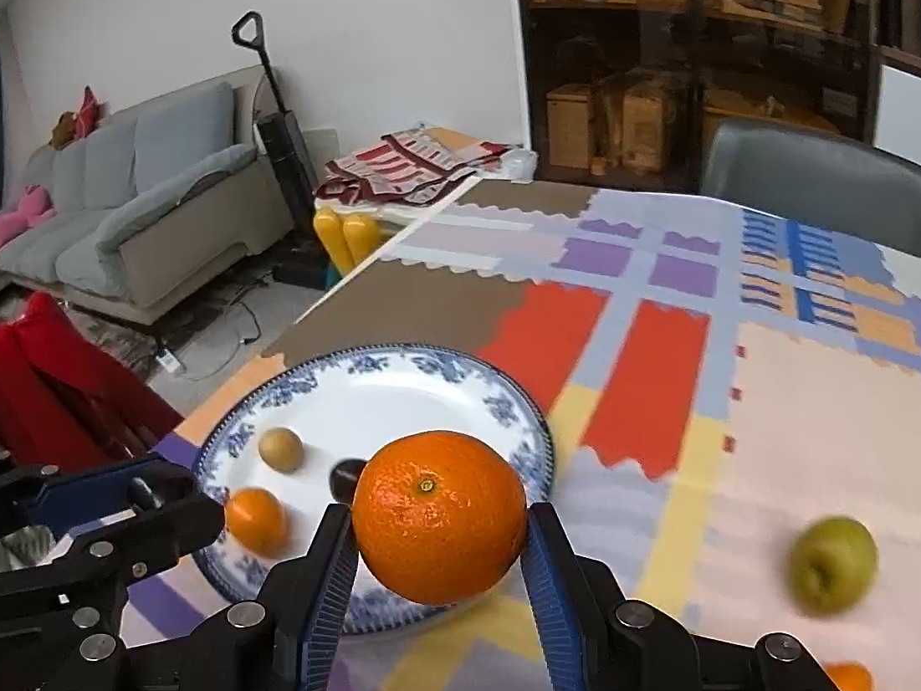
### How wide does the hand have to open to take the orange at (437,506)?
1.5 in.

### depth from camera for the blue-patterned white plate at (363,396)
13.8 in.

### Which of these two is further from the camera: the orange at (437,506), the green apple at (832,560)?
The green apple.

